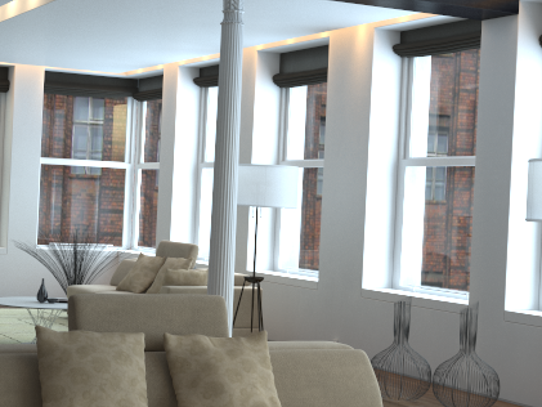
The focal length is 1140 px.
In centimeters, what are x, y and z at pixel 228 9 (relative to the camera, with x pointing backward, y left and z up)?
(-776, 29, 131)

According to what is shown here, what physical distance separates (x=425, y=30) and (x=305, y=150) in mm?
2187

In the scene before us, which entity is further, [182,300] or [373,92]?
[373,92]

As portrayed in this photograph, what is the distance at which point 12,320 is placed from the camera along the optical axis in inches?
472

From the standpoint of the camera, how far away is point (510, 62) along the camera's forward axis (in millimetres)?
8910

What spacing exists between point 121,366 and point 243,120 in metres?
7.61

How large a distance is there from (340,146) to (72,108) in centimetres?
541

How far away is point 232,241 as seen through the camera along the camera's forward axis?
778 cm

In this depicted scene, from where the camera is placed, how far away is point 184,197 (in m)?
13.8

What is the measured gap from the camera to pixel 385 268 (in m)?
10.5

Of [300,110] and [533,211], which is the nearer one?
[533,211]

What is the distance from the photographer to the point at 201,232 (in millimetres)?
13743

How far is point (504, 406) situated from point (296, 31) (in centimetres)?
400

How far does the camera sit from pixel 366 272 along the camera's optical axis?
34.2ft

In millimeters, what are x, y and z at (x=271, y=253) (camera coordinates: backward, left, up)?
(-12286, 7, -529)

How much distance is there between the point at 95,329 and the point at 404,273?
570 cm

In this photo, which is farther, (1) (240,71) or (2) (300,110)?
(2) (300,110)

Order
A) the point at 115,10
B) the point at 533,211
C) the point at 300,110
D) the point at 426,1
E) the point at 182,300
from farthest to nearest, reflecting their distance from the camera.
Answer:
1. the point at 300,110
2. the point at 115,10
3. the point at 426,1
4. the point at 533,211
5. the point at 182,300

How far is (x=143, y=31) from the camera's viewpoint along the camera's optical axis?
1096 cm

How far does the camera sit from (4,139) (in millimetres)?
14467

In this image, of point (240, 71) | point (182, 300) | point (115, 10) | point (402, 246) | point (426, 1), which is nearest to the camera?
point (182, 300)

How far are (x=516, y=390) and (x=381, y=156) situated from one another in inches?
104

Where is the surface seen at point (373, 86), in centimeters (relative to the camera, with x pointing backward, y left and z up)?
(-1040, -91, 104)
